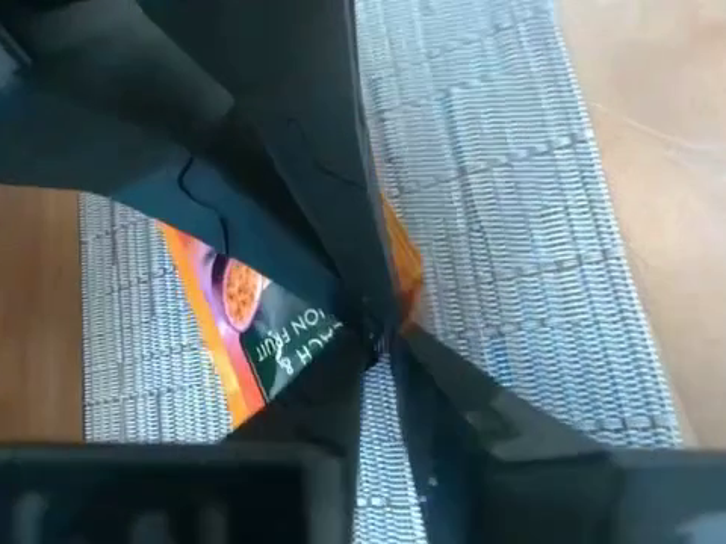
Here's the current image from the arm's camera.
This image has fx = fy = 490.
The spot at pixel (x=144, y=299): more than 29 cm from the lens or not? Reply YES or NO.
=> NO
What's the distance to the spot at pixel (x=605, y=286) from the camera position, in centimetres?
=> About 9.2 cm
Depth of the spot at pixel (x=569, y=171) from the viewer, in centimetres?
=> About 9.7 cm
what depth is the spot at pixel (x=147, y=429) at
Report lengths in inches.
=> About 5.4 in
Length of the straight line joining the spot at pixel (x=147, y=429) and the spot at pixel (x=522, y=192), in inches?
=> About 4.6 in
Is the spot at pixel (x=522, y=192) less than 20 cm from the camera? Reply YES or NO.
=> YES
